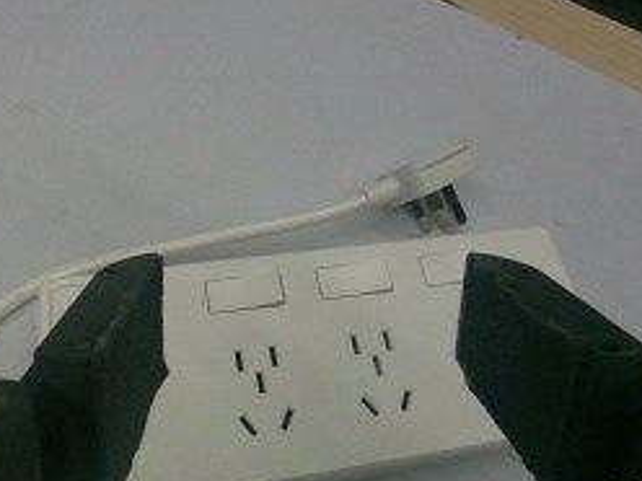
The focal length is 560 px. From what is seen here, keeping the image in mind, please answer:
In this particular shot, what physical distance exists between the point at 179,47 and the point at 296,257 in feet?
0.52

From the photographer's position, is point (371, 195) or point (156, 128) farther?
point (156, 128)

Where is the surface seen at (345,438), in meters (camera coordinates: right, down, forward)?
(0.008, 0.068, 0.193)

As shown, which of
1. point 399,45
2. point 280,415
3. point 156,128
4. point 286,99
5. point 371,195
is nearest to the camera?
point 280,415

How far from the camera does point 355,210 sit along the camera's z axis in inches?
9.83

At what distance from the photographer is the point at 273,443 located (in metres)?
0.19

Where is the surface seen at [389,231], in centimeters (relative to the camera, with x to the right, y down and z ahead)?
(3.2, -0.4, 27.1)

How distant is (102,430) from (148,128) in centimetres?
23.4

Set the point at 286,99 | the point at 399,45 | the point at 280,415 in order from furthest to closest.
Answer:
the point at 399,45 → the point at 286,99 → the point at 280,415

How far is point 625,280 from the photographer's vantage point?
0.28 m

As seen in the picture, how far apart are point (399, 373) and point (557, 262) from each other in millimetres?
89

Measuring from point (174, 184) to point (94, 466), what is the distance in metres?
0.21

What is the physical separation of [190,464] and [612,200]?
0.811 ft

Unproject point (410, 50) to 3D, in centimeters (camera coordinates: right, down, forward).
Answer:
(5.1, -11.1, 34.0)

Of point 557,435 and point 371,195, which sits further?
point 371,195

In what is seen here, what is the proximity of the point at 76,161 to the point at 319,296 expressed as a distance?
0.454 feet

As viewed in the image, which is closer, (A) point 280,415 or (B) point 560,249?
(A) point 280,415

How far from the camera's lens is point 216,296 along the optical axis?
210mm

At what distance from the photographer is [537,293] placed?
90 mm

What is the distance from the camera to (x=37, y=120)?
0.27m

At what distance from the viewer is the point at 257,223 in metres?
0.24

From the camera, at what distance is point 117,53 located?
302 mm

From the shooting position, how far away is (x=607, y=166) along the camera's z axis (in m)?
0.32
